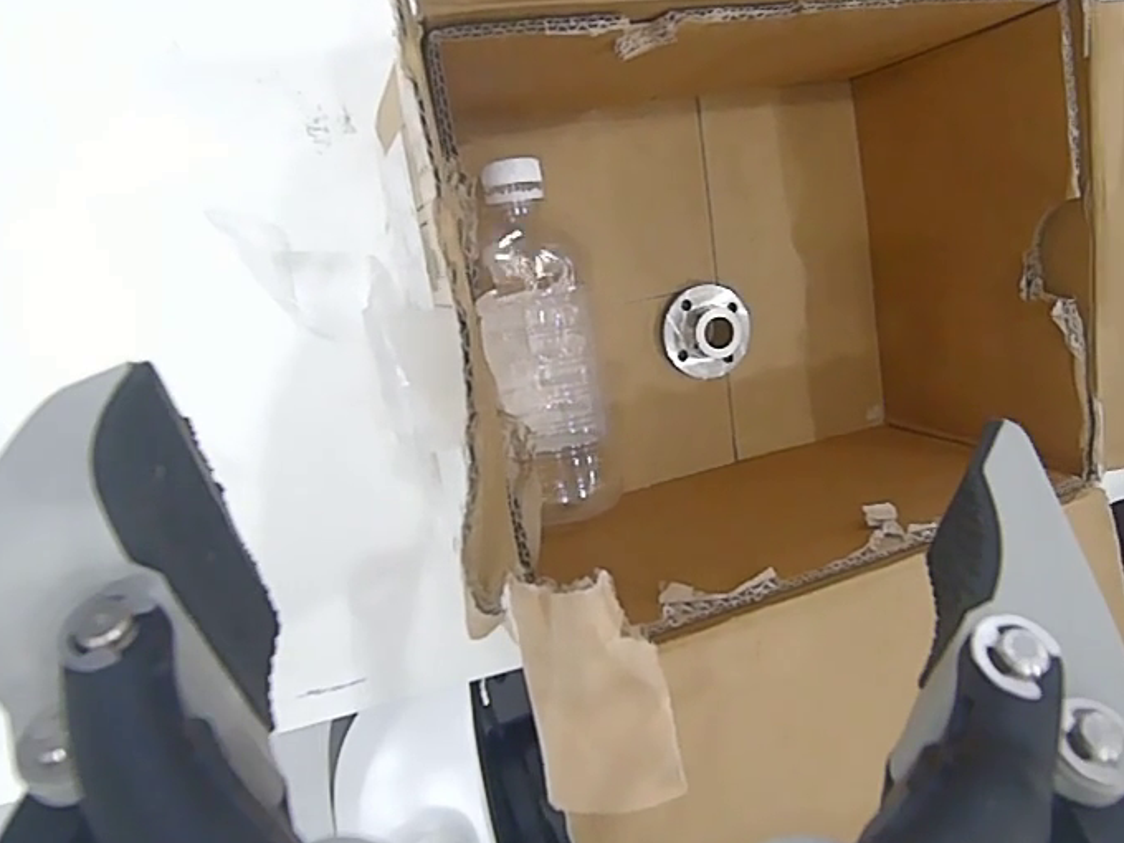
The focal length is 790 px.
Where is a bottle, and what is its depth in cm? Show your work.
Location: (534, 306)
Opposite edges: (500, 161), (579, 518)
Size in pixels = sqrt((579 - 500)^2 + (518 - 161)^2) = 366 px
True size: about 18.5 cm
Distance from the camera = focal length * true size / size in pixels = 790 * 18.5 / 366 = 39.9 cm
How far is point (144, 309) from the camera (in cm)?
38.1
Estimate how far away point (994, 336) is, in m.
0.442
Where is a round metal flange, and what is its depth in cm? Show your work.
Location: (703, 324)
Opposite edges: (707, 283), (707, 377)
Size in pixels = 377 - 283 = 94 px
True size: about 5.6 cm
Distance from the camera = focal length * true size / size in pixels = 790 * 5.6 / 94 = 47.1 cm
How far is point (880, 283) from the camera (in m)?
0.509
